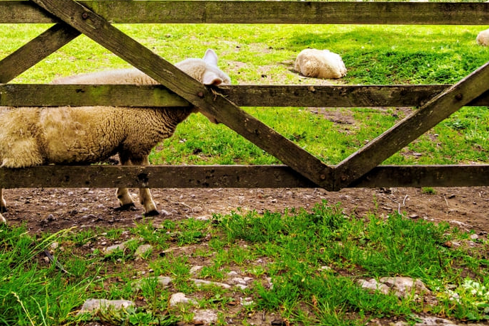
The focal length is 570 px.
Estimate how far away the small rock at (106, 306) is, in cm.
339.8
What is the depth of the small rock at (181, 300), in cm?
350.2
